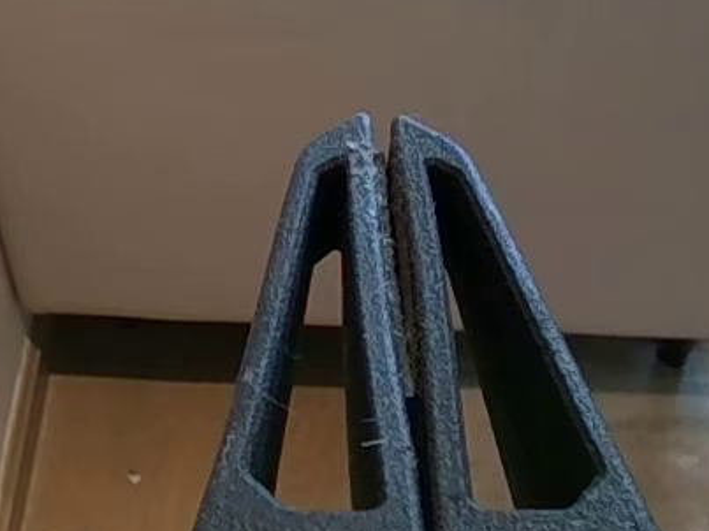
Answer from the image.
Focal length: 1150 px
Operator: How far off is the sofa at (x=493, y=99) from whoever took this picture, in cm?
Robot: about 95.1 centimetres
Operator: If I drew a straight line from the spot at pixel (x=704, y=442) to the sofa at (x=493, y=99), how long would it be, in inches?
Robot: about 22.4 inches
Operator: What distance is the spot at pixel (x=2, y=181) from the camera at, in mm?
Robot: about 1015 millimetres
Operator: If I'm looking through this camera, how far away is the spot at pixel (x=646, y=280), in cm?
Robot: about 115.3 centimetres
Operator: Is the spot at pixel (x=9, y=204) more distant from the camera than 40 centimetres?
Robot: yes
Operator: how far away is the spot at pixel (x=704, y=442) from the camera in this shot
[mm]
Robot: about 1321 millimetres
